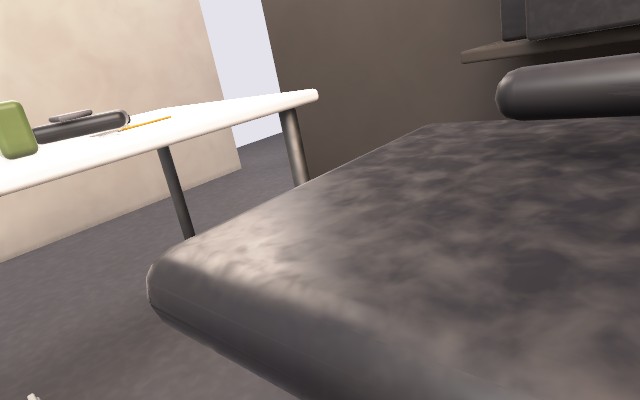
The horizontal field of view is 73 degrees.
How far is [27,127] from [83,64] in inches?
90.36

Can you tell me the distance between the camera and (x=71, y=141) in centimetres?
120.5

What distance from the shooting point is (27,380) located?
4.787ft

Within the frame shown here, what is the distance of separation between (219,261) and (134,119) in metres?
1.426

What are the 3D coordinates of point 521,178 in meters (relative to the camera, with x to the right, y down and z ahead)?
(0.203, -0.022, 0.438)

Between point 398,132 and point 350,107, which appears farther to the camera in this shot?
point 350,107

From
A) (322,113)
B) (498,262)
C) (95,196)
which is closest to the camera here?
(498,262)

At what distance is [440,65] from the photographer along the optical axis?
195.3 centimetres

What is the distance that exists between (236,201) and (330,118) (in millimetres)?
946

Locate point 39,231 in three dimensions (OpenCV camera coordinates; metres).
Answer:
(-1.841, 0.207, 2.853)

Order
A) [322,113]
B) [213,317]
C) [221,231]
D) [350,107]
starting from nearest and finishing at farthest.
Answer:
[213,317], [221,231], [350,107], [322,113]

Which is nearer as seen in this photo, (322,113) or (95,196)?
(322,113)

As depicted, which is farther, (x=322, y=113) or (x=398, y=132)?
(x=322, y=113)

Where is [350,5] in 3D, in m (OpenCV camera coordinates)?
(0.151, -0.962, 2.149)

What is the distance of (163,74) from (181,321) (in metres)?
3.370

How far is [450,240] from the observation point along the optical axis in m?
0.339

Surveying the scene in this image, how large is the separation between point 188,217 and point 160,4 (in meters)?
2.083

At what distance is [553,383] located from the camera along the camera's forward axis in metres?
0.195

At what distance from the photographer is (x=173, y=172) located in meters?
2.018

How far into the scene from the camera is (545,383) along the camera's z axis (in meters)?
0.196

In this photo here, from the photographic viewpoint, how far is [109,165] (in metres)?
3.143

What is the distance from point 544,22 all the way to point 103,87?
2.873 meters

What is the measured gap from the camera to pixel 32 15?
2731 millimetres
